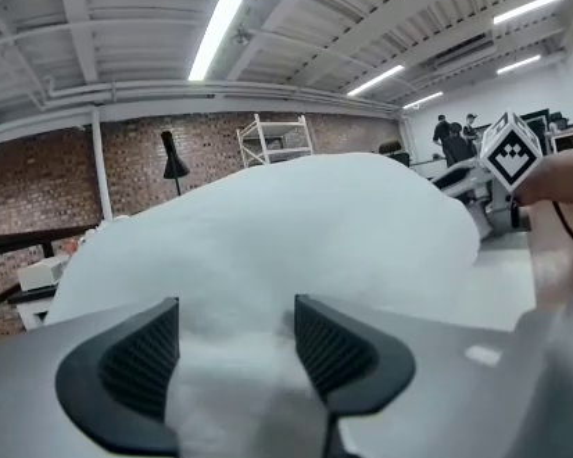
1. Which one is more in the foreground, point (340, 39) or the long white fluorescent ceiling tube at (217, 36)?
Between point (340, 39) and the long white fluorescent ceiling tube at (217, 36), the one more in the foreground is the long white fluorescent ceiling tube at (217, 36).
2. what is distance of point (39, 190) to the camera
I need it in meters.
The distance from the camera to point (39, 190) is 1.456 m.
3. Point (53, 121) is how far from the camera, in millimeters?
Relative to the camera, point (53, 121) sits at a depth of 1420 mm.
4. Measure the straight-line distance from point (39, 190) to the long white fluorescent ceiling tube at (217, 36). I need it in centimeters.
A straight line from point (39, 190) to the long white fluorescent ceiling tube at (217, 36) would be 282.4 cm long.
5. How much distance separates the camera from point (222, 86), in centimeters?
Looking through the camera, point (222, 86) is about 253.6 cm away.
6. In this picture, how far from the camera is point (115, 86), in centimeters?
The estimated depth of point (115, 86) from the camera is 156.1 cm.
